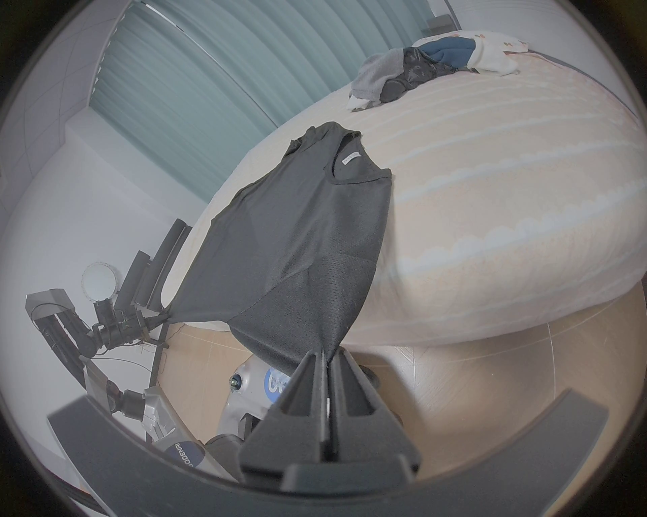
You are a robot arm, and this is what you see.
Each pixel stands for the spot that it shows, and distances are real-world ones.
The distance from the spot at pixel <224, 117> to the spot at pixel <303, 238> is 1.993 m.
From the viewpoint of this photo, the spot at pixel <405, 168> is 0.186 m away.
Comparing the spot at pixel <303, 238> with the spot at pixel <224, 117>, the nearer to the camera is the spot at pixel <303, 238>.
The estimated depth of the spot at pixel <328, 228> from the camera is 0.169 m.
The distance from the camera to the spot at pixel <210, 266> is 0.362 m.
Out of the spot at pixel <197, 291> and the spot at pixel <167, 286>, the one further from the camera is the spot at pixel <167, 286>.
